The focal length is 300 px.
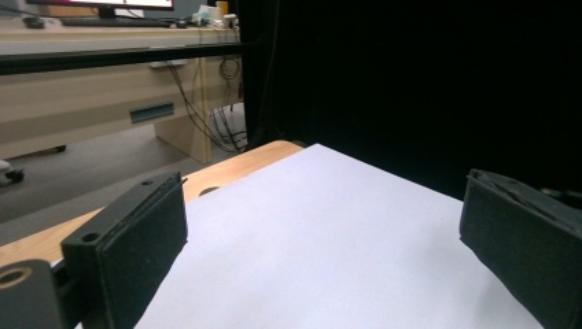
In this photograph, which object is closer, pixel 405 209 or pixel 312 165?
pixel 405 209

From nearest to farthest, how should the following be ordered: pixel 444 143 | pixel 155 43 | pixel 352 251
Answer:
pixel 352 251
pixel 444 143
pixel 155 43

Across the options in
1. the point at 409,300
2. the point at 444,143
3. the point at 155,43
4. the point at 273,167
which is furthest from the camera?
the point at 155,43

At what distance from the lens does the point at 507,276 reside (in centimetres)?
7.6

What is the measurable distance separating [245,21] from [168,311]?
1.291 meters

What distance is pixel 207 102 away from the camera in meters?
1.631

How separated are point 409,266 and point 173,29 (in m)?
1.466

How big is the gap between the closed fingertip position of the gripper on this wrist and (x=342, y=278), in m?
0.249

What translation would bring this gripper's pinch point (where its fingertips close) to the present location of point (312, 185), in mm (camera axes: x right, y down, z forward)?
(25, 28, 378)

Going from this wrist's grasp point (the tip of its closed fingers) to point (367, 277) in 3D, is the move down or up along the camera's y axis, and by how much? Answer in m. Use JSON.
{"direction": "down", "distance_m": 0.119}

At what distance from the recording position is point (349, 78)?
1.300 m

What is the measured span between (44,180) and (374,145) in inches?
63.68

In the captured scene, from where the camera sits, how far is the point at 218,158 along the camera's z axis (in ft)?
5.855

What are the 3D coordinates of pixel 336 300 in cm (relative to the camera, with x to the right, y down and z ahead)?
(4.6, 13.9, 30.3)

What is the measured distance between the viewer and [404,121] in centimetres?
114.6

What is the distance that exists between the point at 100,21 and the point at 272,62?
79.3 cm

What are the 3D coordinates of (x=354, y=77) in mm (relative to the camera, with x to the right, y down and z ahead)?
(272, -375, 1278)

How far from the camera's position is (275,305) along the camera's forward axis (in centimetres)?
29.4

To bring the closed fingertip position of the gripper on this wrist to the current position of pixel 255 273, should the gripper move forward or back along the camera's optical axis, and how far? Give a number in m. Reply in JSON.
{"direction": "forward", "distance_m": 0.214}

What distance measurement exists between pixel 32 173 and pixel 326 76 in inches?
62.13

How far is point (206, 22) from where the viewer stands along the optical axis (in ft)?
5.425

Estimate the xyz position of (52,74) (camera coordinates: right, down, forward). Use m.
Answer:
(-0.873, -0.329, 1.079)

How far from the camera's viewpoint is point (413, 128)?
1122 millimetres

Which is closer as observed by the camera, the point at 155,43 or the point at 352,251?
the point at 352,251

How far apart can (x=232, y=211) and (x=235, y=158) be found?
0.196 metres

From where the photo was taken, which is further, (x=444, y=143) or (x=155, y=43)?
(x=155, y=43)

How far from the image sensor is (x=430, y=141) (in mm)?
1083
